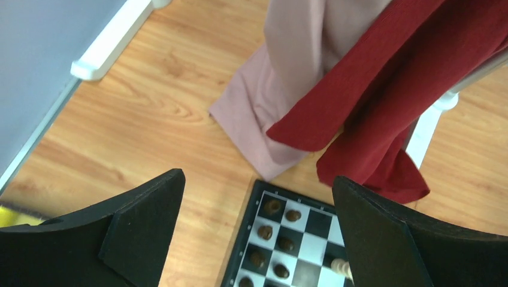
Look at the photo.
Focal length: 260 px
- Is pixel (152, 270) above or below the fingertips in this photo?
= below
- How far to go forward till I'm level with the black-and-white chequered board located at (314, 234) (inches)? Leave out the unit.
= 1.7
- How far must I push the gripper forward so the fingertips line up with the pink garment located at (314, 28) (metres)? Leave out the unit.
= 0.041
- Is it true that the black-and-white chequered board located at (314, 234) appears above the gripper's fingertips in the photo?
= no
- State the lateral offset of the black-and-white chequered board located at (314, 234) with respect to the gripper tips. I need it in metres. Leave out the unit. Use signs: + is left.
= -0.071
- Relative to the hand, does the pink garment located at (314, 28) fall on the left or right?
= right
